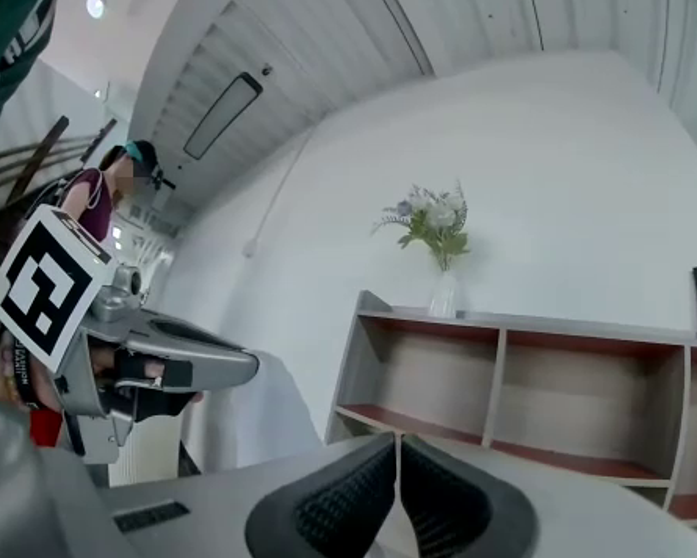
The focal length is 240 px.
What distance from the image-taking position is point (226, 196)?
2.694 meters

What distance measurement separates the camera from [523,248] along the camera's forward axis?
19.13 inches

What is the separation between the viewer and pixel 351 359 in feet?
1.688

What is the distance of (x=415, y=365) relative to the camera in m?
0.526

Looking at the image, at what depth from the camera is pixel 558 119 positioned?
57.0 cm

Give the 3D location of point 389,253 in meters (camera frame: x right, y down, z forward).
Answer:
(0.128, -0.084, 0.749)

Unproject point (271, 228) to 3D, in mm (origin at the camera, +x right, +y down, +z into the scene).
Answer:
(-452, -301, 1403)

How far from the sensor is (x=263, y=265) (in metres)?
1.257

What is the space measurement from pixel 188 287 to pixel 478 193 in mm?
2495

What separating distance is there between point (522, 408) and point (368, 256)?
626mm

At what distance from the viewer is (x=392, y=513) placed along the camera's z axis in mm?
375

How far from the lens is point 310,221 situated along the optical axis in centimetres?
114.6

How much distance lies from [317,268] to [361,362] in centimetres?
49.8

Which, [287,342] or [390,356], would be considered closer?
[390,356]

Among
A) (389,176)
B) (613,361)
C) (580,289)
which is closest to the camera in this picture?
(613,361)

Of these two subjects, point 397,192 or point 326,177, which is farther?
point 326,177

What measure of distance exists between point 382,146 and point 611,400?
4.109 feet

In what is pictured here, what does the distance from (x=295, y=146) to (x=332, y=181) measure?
1.023 metres

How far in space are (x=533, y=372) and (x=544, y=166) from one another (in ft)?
1.980

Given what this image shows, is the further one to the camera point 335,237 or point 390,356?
point 335,237

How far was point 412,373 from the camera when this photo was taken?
52.2cm

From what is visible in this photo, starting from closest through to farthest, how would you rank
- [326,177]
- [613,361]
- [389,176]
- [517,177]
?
1. [613,361]
2. [517,177]
3. [389,176]
4. [326,177]

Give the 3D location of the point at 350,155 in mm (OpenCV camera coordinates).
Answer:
(-8, -658, 1231)
